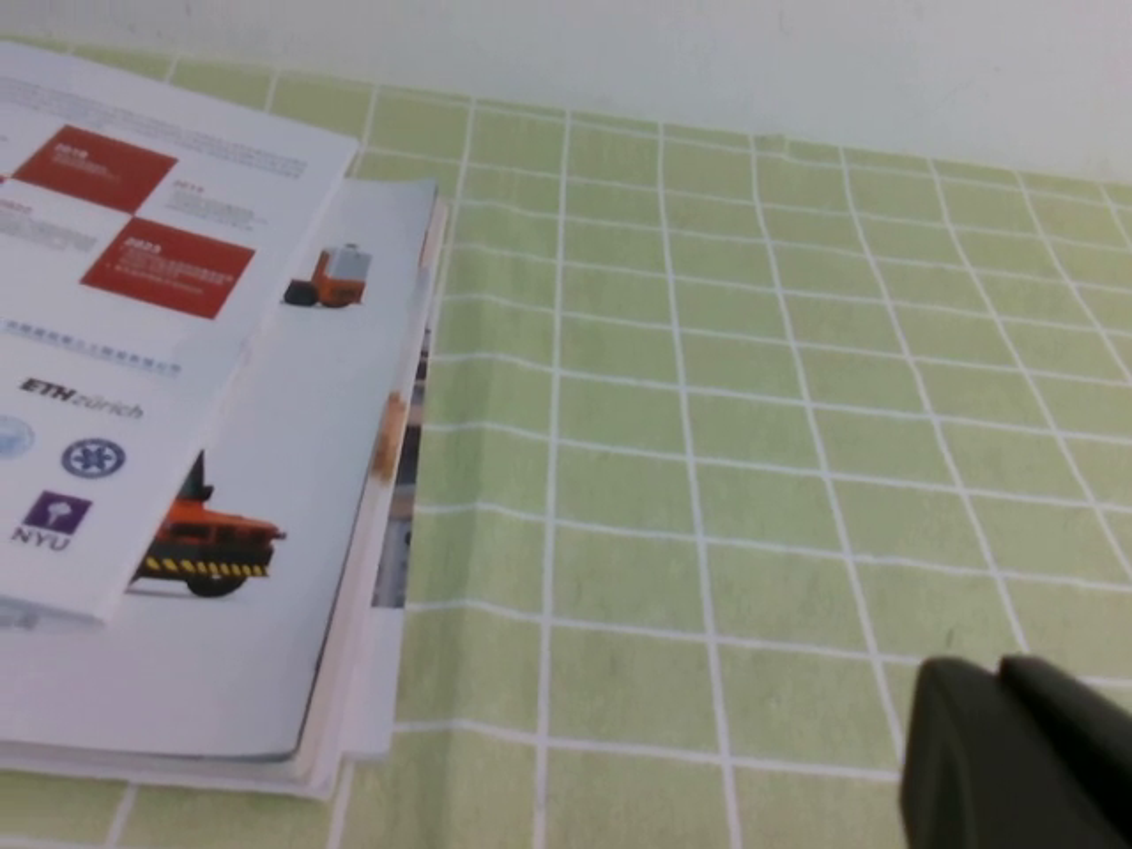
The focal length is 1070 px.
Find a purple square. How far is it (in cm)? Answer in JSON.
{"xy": [57, 512], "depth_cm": 29.8}
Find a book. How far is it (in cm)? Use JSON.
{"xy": [160, 204], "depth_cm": 42.5}
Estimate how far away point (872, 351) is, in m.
0.446
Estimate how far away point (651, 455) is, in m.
0.377
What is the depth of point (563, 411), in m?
0.388
